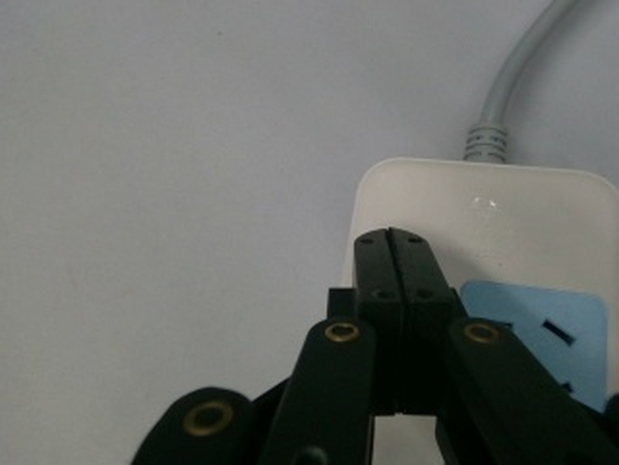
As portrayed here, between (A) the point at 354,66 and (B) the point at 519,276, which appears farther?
(A) the point at 354,66

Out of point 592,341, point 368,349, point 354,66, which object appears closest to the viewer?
point 368,349

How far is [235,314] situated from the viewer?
14.7 centimetres

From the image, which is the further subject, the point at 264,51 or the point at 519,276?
the point at 264,51

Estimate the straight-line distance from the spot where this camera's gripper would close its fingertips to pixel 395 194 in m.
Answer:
0.018

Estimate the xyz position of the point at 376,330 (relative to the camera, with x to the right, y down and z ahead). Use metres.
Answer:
(0.012, 0.017, 0.072)

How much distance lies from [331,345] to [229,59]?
0.488 feet

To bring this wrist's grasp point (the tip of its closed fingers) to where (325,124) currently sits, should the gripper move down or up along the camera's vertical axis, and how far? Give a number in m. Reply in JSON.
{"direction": "up", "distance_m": 0.047}

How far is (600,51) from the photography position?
136mm

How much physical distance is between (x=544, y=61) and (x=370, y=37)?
64 millimetres

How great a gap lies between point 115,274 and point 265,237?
0.061 metres

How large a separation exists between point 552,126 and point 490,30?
4.4 cm

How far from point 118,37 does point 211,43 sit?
0.049 meters

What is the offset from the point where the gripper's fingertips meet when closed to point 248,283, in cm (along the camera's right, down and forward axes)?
(-3.9, 1.1, 3.7)

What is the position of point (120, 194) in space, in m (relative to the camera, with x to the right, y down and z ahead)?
(-0.075, -0.015, 0.175)

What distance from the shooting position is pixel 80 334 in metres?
0.163

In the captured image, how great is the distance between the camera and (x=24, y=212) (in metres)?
0.186

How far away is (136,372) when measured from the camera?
0.498 feet

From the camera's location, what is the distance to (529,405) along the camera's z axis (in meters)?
0.051

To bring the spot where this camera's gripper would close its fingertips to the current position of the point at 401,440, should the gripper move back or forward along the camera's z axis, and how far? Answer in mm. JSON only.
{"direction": "back", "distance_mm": 21}

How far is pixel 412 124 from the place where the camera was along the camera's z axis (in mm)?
147

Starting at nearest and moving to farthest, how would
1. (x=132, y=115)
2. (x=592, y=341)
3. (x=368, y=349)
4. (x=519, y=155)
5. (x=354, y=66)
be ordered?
(x=368, y=349) → (x=592, y=341) → (x=519, y=155) → (x=354, y=66) → (x=132, y=115)

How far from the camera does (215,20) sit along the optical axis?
186mm

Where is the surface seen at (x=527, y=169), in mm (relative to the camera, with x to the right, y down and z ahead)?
(58, -17, 107)

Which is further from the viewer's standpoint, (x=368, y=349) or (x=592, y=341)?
(x=592, y=341)

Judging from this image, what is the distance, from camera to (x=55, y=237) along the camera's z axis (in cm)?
17.8

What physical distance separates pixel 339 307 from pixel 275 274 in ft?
0.215
